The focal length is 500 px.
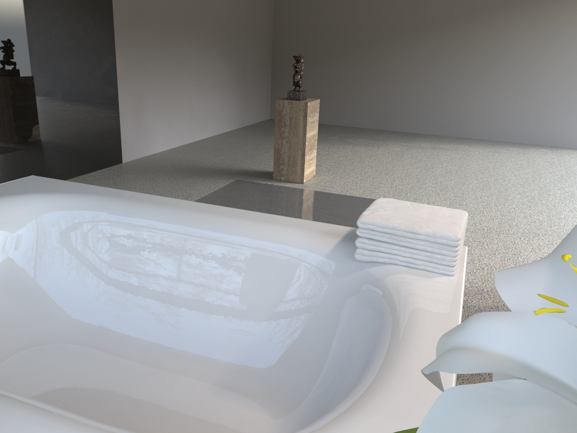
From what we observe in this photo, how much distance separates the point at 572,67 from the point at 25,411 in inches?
284

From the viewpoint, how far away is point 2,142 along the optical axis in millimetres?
3515

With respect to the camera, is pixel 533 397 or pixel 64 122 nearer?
pixel 533 397

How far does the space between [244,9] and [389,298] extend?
19.9 ft

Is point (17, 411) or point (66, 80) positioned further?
point (66, 80)

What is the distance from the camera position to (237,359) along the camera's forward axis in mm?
1745

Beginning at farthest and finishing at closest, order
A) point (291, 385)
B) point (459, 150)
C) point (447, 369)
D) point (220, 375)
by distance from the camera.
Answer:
point (459, 150), point (220, 375), point (291, 385), point (447, 369)

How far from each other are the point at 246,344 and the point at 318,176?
2975mm

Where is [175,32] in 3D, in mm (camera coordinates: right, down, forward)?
(-1189, -1884, 5259)

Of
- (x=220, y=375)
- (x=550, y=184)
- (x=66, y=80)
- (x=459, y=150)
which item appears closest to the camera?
(x=220, y=375)

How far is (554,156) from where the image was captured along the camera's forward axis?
19.8ft

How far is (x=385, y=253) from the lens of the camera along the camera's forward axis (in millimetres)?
1557

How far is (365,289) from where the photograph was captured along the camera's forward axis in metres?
1.55

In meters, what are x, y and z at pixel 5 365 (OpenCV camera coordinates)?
(-0.99, 0.54, 1.75)

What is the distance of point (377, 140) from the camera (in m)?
6.59

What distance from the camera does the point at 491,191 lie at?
4352 millimetres

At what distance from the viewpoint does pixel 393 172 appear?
4.90 meters

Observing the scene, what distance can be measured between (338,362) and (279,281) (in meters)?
0.37

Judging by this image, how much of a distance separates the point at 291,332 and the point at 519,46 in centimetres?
623

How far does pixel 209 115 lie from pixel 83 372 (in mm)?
4792

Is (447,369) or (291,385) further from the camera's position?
(291,385)

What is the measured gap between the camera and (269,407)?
1.60 meters

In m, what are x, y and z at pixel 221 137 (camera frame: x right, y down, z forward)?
(-0.84, -0.92, 6.26)
